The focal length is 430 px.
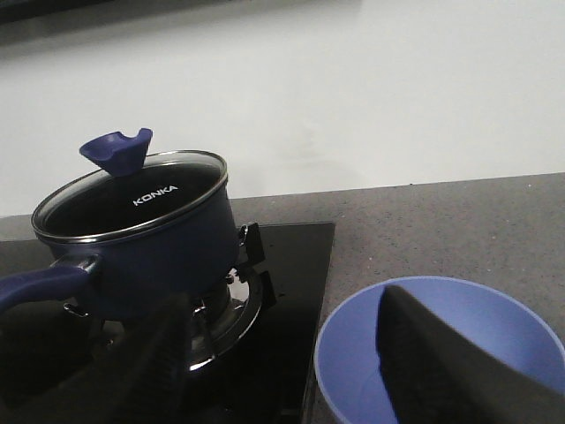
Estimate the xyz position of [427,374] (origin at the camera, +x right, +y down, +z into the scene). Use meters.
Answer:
(0.027, 0.033, 0.083)

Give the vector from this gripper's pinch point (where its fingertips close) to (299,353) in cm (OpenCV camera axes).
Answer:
(1.1, 9.9, 25.9)

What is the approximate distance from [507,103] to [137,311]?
1.686ft

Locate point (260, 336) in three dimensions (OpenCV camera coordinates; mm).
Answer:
(-23, 125, 405)

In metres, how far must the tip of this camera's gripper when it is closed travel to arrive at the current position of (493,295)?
0.242

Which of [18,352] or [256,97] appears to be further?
[256,97]

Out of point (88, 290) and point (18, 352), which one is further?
point (18, 352)

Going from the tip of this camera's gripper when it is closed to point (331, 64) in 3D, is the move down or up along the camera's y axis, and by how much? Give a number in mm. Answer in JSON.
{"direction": "up", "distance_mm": 216}

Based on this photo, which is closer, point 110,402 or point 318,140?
point 110,402

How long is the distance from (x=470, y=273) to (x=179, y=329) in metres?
0.394

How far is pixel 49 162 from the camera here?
27.90 inches

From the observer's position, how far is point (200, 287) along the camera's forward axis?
355mm

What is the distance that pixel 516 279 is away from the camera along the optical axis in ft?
1.354

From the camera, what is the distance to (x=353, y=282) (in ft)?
1.496

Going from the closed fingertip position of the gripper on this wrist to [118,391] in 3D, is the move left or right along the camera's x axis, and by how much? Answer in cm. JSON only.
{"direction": "left", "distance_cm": 2.8}

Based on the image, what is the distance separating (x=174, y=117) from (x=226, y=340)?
370mm

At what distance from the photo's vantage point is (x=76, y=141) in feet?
2.247

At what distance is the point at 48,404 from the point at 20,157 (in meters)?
0.764

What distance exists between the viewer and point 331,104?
603mm

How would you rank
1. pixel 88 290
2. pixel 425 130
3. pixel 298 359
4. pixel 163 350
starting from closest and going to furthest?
pixel 163 350
pixel 88 290
pixel 298 359
pixel 425 130

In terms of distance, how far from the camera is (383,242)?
509mm

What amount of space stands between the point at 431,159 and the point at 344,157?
0.122 metres

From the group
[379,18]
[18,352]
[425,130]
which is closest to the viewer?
[18,352]

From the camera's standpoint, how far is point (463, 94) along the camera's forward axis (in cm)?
57.4

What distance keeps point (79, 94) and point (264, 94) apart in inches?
10.98

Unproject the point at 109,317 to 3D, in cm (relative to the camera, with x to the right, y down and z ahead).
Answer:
(-14.4, 9.3, 35.4)

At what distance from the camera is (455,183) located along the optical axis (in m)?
0.599
